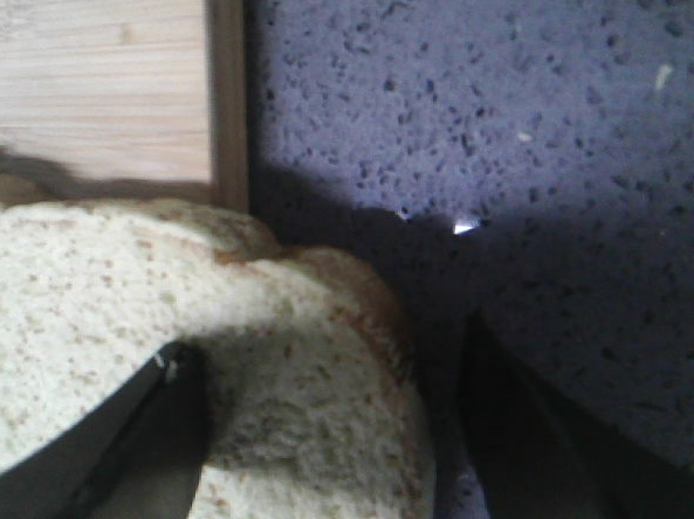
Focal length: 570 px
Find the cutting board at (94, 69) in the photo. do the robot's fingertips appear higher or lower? Lower
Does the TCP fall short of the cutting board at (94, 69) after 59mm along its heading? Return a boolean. False
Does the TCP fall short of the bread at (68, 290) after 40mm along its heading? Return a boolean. False
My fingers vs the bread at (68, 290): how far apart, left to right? Left: 60mm
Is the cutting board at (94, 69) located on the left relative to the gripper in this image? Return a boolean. True
